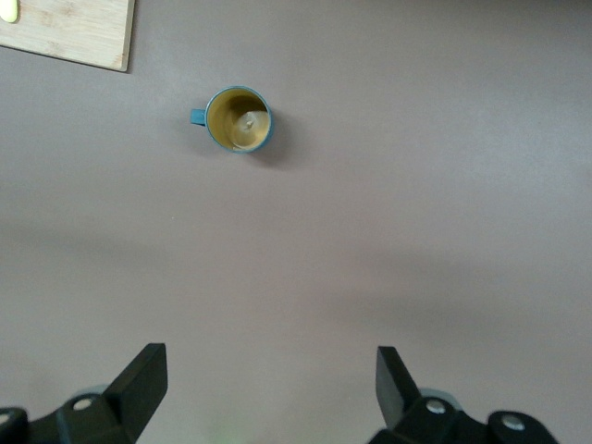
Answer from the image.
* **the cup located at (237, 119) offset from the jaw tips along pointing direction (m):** 0.396
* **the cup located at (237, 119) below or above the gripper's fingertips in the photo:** above
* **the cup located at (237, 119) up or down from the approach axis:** up
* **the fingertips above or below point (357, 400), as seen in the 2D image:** above
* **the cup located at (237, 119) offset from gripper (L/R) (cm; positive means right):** -7.7
